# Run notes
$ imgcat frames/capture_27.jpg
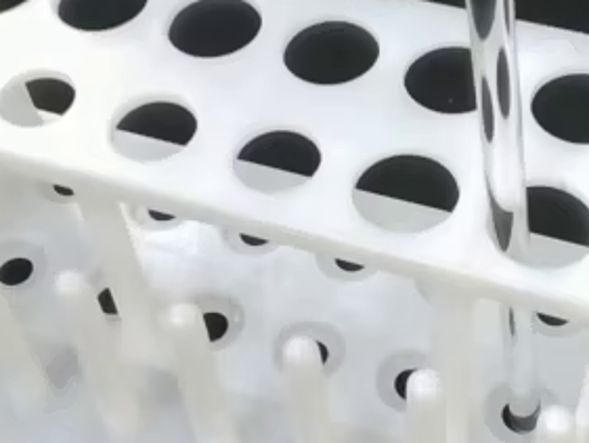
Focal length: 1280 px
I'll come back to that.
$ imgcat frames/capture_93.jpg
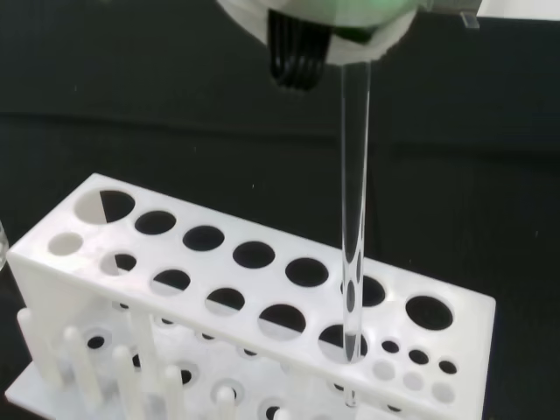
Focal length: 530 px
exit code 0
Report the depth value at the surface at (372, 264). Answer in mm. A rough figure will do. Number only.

265

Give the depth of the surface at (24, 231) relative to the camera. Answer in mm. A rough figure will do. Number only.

394

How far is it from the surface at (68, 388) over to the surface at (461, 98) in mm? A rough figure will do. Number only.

467

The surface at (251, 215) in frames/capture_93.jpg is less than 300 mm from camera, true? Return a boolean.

false

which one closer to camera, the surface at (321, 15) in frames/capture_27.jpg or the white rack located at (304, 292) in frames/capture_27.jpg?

surface at (321, 15) in frames/capture_27.jpg

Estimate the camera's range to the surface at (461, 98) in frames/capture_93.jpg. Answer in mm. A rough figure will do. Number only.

572

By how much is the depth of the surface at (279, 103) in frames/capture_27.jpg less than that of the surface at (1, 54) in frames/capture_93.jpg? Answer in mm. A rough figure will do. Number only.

314

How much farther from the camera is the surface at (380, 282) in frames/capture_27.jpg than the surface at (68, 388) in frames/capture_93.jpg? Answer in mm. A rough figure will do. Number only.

48

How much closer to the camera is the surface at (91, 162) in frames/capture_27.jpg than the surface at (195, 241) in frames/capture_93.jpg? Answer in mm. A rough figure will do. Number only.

47

